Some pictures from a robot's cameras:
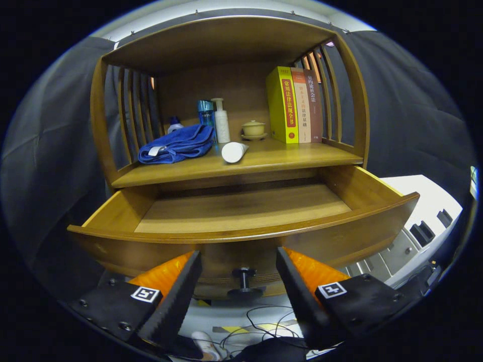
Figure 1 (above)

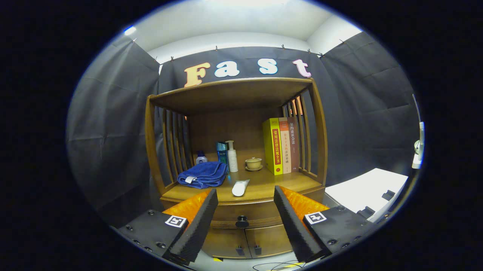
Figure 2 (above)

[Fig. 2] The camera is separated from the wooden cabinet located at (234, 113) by 711 millimeters.
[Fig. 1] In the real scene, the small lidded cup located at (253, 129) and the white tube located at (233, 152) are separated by 278 millimeters, point to point.
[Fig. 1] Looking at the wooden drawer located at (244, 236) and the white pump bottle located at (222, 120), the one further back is the white pump bottle.
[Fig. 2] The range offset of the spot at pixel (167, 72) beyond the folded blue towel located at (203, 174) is 347 millimeters.
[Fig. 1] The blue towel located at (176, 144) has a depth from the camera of 375 millimeters.
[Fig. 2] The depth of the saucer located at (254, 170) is 620 millimeters.
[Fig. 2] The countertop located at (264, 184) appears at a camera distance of 435 millimeters.
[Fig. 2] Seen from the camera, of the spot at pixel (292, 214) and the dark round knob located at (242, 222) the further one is the dark round knob located at (242, 222).
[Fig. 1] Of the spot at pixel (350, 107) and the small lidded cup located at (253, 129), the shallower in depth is the small lidded cup located at (253, 129).
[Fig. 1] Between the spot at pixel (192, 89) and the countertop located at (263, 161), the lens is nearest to the countertop located at (263, 161).
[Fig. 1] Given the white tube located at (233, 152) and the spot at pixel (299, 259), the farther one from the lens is the white tube located at (233, 152).
